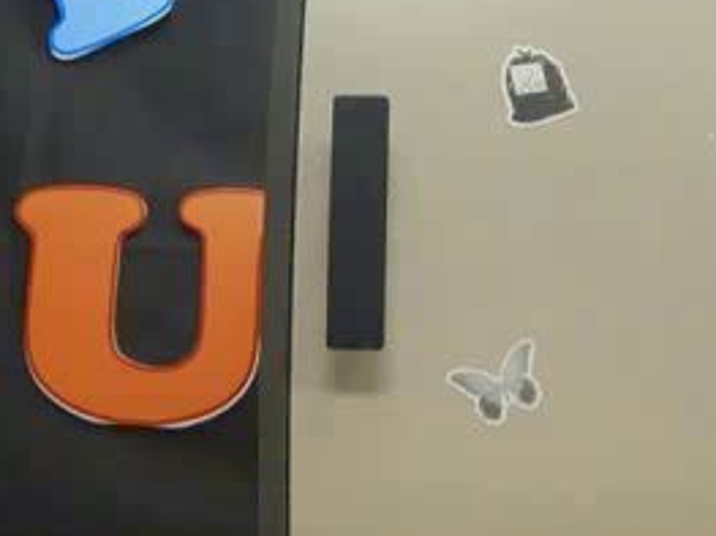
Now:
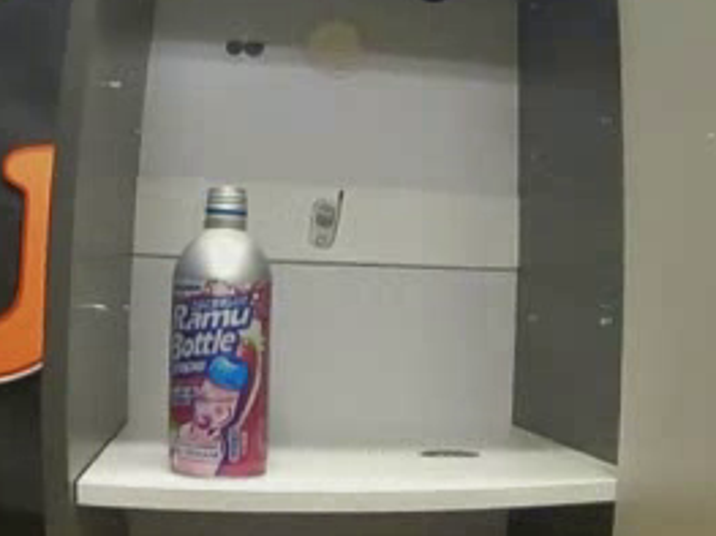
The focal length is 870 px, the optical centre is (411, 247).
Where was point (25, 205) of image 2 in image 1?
[205, 249]
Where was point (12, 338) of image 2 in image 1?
[195, 383]
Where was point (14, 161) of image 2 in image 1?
[191, 205]
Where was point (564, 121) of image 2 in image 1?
out of view
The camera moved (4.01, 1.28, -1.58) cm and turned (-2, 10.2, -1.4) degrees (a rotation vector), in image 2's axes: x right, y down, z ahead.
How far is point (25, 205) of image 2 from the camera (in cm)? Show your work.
Match in image 1: (205, 249)
Lens distortion: too large to triangulate
Estimated depth ≈ 88.3 cm
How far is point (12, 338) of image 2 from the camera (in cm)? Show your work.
Match in image 1: (195, 383)
Lens distortion: too large to triangulate
Estimated depth ≈ 86.1 cm
